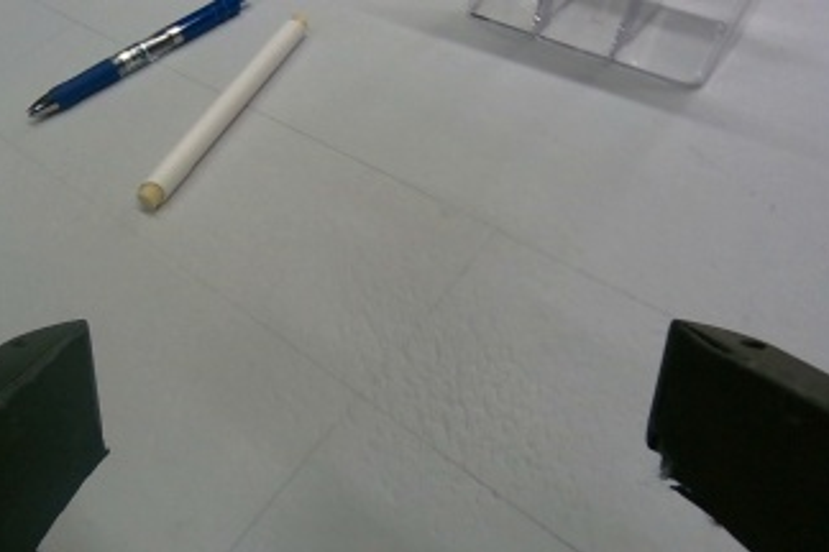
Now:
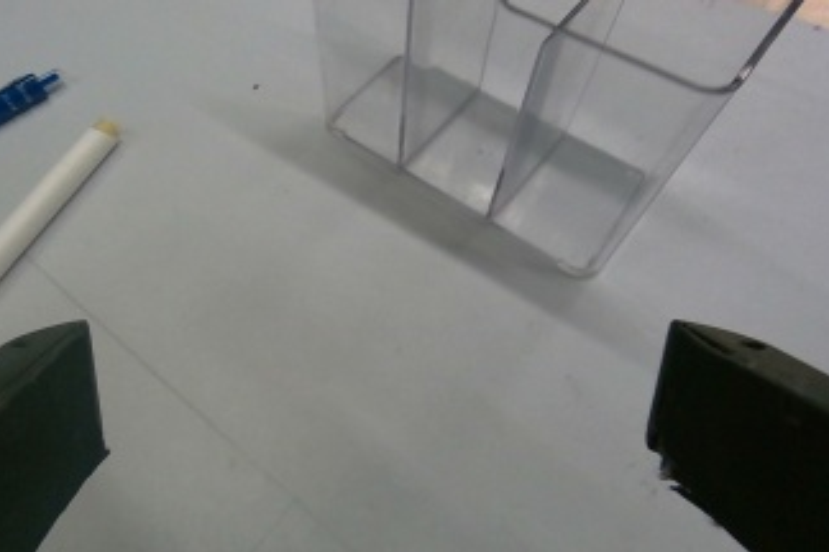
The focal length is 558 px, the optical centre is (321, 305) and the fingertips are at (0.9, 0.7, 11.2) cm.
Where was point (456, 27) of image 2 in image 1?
out of view
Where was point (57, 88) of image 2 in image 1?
[249, 5]
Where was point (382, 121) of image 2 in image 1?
[515, 6]
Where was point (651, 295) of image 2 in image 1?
[745, 96]
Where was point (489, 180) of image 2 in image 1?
[609, 36]
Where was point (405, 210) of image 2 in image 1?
[544, 59]
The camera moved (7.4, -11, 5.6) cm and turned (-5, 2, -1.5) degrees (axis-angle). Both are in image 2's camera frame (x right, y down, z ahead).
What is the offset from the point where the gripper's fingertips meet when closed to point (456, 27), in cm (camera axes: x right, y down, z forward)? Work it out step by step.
Same point in image 1: out of view, so can't triangulate
Estimated depth ≈ 17.6 cm
Right of the camera = (x − centre x) × depth ÷ focal length = (456 − 321) × 17.6 ÷ 558 = 4.3 cm
Down from the camera = (y − centre y) × depth ÷ focal length = (27 − 305) × 17.6 ÷ 558 = -8.8 cm
From the fingertips = (right, down, depth) − fingertips = (4.3, -8.8, 17.6) − (0.9, 0.7, 11.2) = (3.4, -9.5, 6.4) cm
If I closed now, would that point be between the fingertips? no
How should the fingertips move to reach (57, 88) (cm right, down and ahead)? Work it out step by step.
Same point in image 1: (249, 5)
Lens distortion: small
Without the rotation = (249, 5) rotated by (5, -2, 1.5) degrees = (234, -65)
Parallax in x = 234 − 57 = 177 px
Pixels from centre = 234 − 321 = -87 px
Depth = (focal length × move right − pixels from centre × move ahead) ÷ parallax = (558 × 7.4 − (-87) × 5.6) ÷ 177 = (4129.2 − (-487.2)) ÷ 177 = 4616.4 ÷ 177 = 26.1 cm
Right of the camera ≈ -12.4 cm
Down from the camera ≈ -10.3 cm
From the fingertips = (right, down, depth) − fingertips = (-12.4, -10.3, 26.1) − (0.9, 0.7, 11.2) = (-13.3, -11.0, 14.9) cm
If I closed now, would that point be between the fingertips? no
